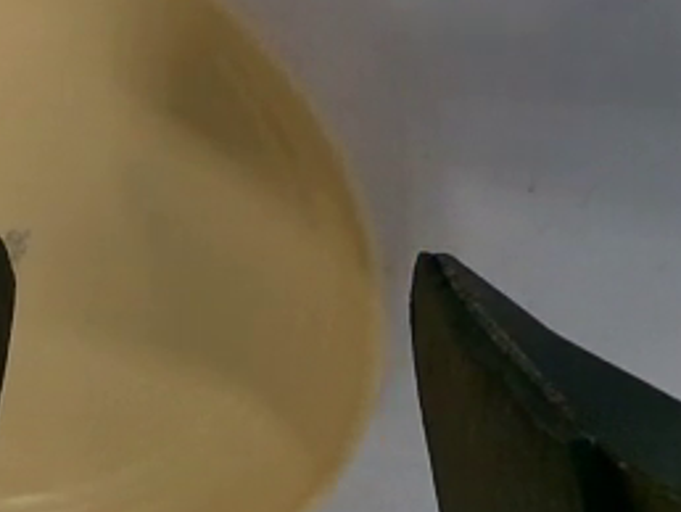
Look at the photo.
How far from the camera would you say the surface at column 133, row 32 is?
172 millimetres

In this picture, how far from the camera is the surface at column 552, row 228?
210 millimetres

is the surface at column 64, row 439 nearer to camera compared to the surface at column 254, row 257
nope

